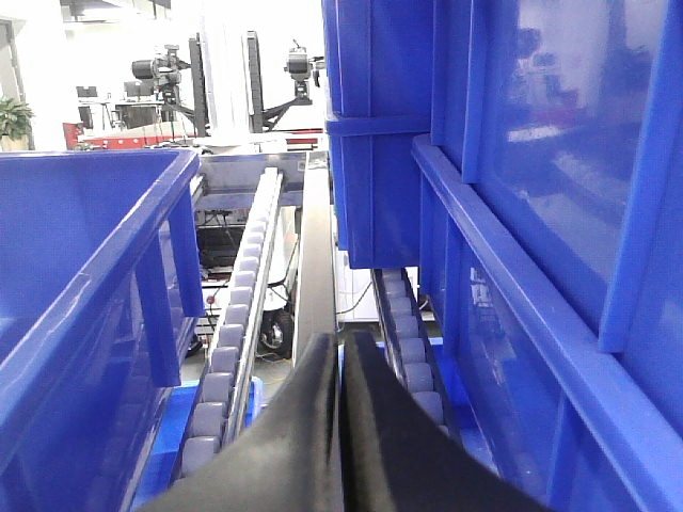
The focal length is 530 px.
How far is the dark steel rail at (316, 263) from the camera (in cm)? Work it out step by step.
True size: about 4.0 cm
Edges: (299, 262), (333, 264)
Size in the image = sqrt((333 - 299)^2 + (264 - 262)^2) = 34 px
Distance from the camera = focal length * true size / size in the image = 530 * 4.0 / 34 = 62.4 cm
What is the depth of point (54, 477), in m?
0.239
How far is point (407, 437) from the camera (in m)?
0.074
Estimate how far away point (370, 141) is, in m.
0.523
